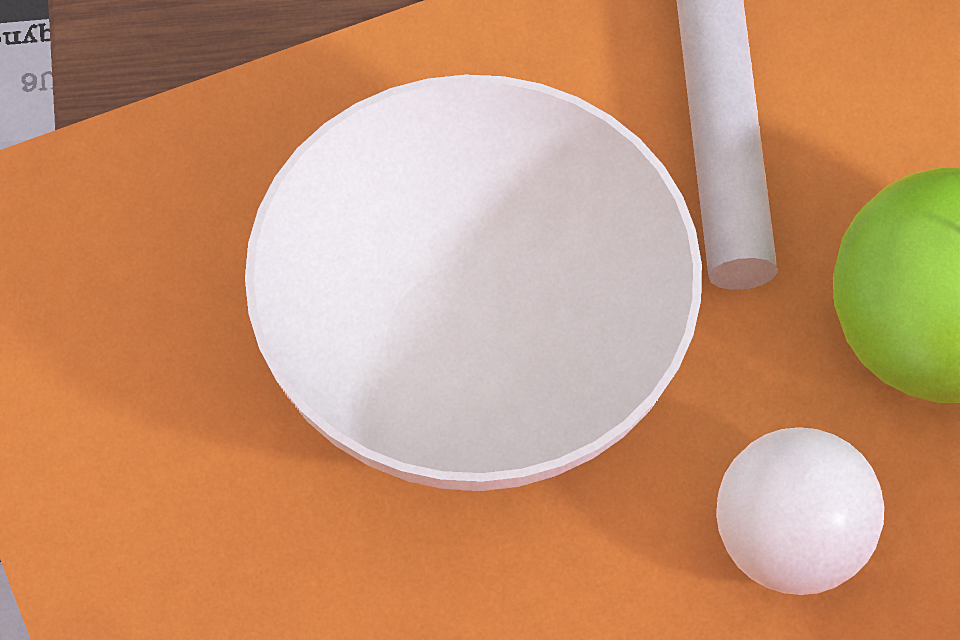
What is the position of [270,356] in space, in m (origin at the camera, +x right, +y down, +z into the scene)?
(-0.071, 0.012, 1.064)

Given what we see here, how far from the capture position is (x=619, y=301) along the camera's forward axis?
44.26 inches

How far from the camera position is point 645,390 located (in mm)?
1087

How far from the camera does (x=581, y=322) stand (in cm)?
113.1

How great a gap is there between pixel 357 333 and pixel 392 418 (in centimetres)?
3.6

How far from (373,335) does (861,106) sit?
0.20 metres

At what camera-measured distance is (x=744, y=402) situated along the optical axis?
44.24 inches

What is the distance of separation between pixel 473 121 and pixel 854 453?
0.18 m

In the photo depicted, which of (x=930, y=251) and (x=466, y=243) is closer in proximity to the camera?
(x=930, y=251)

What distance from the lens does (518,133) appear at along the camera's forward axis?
1129mm

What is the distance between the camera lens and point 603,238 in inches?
44.48

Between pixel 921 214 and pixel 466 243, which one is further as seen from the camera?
pixel 466 243

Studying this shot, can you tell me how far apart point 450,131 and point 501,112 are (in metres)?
0.02

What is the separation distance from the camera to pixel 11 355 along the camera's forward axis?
1.13m

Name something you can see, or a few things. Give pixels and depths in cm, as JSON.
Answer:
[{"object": "bowl", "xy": [473, 281], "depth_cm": 114.0}]

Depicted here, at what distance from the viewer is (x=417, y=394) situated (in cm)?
112.0

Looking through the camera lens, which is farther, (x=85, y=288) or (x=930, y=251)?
(x=85, y=288)

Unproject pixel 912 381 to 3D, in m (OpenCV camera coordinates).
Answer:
(0.148, 0.021, 1.084)
